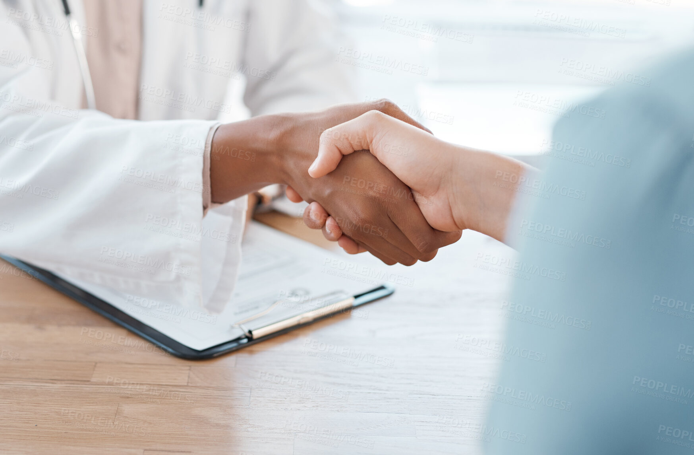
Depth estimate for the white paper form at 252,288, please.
65.8 centimeters
